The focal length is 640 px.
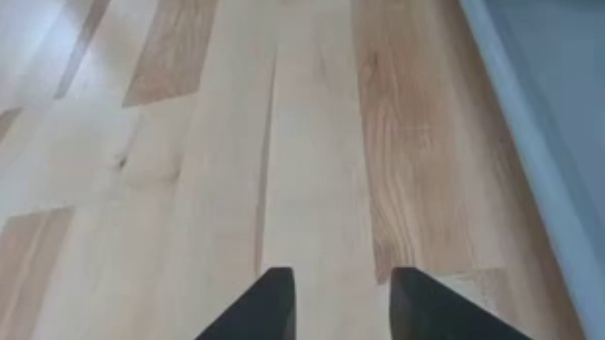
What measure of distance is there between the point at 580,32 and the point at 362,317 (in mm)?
177

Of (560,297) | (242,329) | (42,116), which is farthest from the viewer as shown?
(42,116)

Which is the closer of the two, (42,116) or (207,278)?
(207,278)

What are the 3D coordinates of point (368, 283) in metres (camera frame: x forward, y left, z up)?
(0.228, -0.023, -0.041)

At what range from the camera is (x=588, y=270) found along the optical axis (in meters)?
0.18

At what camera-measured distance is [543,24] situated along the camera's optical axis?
1.025 ft

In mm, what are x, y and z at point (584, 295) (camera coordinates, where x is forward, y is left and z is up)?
(179, -78, -35)

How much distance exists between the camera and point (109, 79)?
1.274 ft

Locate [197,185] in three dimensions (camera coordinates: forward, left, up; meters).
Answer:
(0.292, 0.048, -0.007)

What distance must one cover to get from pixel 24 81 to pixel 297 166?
0.754 ft

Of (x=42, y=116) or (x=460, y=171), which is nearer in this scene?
(x=460, y=171)

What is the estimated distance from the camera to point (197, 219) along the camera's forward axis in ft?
0.91

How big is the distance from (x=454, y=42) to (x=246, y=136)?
0.12 m

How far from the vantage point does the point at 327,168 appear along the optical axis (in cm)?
27.9

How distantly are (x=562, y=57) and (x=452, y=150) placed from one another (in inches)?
2.81

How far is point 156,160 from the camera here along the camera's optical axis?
0.31 meters

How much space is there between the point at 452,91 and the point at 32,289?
0.21m

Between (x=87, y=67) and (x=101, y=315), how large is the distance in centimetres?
20.8

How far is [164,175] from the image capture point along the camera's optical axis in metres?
0.30

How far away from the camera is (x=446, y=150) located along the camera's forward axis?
10.59 inches

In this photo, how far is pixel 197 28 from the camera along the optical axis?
0.41 metres

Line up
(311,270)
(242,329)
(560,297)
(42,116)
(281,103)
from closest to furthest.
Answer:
1. (242,329)
2. (560,297)
3. (311,270)
4. (281,103)
5. (42,116)

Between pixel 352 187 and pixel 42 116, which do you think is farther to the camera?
pixel 42 116
